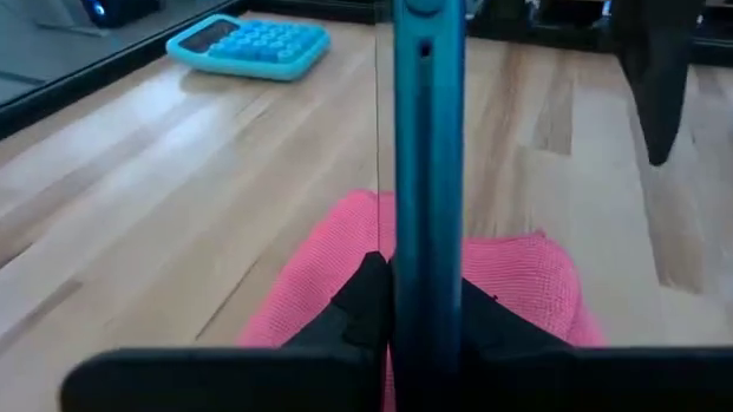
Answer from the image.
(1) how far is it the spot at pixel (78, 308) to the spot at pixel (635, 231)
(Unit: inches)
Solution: 13.1 in
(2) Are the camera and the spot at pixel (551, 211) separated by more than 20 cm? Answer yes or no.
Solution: Yes
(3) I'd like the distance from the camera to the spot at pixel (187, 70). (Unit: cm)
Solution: 42.9 cm
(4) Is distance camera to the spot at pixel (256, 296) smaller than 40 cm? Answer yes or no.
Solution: Yes
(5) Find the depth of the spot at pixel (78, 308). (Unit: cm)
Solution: 20.8 cm
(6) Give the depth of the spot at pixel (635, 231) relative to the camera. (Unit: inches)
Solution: 9.4 in
